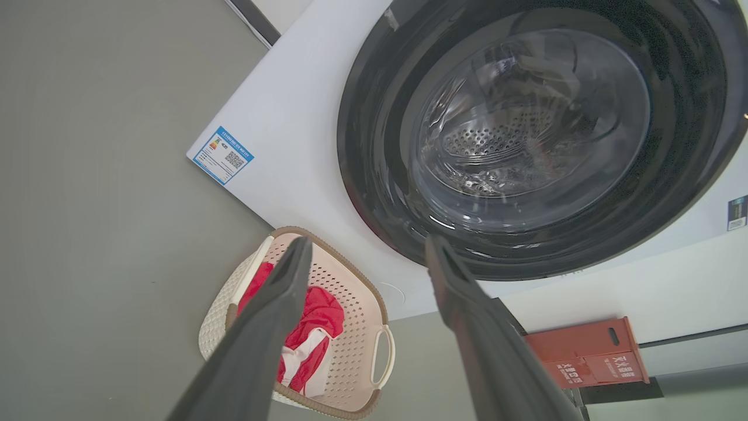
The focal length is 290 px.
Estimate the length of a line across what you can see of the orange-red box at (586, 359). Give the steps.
Real size ≈ 33.2 cm
Edges: (580, 324), (591, 386)
Size in pixels = √((591 - 580)² + (386 - 324)²) = 63 px
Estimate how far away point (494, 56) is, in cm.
34.4
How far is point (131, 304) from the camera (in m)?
0.39
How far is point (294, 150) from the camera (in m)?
0.46
